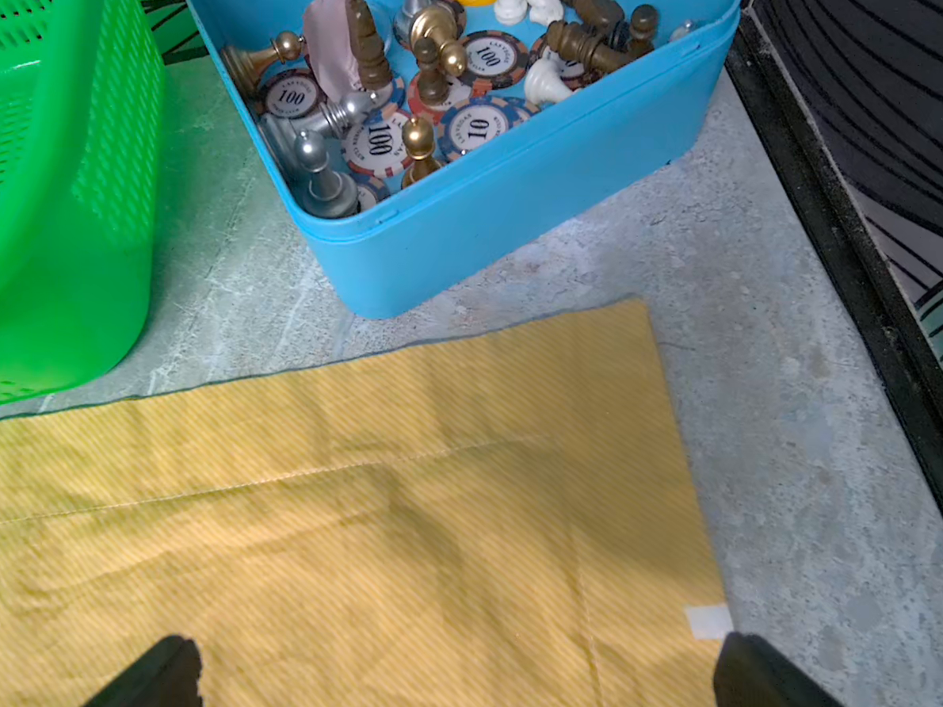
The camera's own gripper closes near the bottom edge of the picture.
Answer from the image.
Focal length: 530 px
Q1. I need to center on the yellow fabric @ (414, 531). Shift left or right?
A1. left

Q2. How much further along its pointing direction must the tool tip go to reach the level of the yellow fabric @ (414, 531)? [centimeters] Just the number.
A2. 8.4

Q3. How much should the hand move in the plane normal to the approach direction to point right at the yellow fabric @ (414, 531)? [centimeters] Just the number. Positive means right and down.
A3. [-1.1, 4.7]

